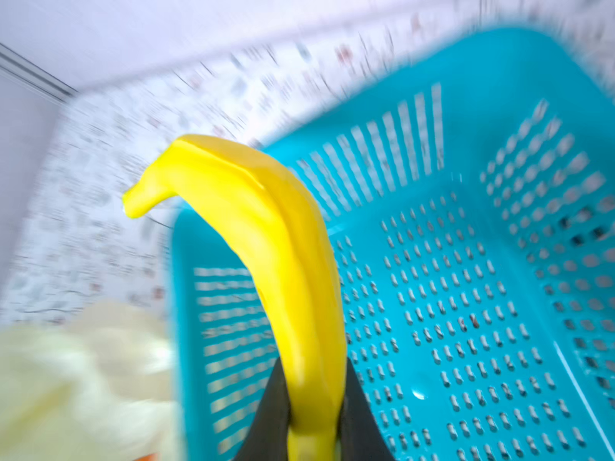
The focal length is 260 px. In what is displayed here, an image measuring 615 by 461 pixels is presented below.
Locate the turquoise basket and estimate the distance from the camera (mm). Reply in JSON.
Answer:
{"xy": [507, 279], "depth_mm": 191}

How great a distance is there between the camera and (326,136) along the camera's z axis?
0.556 ft

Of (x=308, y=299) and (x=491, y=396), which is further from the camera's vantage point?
(x=491, y=396)

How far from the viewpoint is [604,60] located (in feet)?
0.651

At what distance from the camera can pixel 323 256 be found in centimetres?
7.8

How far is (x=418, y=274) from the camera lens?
0.217m

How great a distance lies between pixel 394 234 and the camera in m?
0.231

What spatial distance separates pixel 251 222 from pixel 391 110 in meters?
0.133

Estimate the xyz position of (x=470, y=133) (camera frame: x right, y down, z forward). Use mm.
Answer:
(118, -66, 181)

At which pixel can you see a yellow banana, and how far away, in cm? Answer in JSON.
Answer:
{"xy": [267, 239], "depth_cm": 7.2}

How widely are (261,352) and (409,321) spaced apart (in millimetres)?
125

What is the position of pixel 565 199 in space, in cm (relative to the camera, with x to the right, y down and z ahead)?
(14.3, -1.6, 13.8)

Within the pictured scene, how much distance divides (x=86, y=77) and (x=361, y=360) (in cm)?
71.8

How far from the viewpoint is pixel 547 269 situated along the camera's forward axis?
16.5 centimetres

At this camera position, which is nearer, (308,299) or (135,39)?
(308,299)

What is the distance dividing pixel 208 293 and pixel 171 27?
16.41 inches

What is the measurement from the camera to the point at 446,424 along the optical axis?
190mm

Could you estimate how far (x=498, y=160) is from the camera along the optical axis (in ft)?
0.579

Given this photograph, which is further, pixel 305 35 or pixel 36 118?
pixel 36 118
